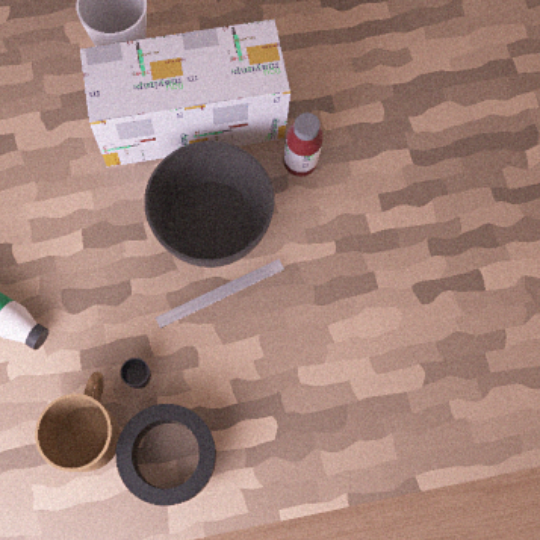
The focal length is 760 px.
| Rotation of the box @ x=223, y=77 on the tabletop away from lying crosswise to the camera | 11 degrees |
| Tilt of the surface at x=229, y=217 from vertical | 90 degrees |
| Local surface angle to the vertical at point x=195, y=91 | 90 degrees |
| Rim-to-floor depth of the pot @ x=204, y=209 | 2.9 in |
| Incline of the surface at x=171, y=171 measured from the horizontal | 78 degrees |
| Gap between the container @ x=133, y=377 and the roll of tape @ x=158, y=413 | 1.1 in |
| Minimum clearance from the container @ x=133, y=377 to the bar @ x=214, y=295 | 1.9 in |
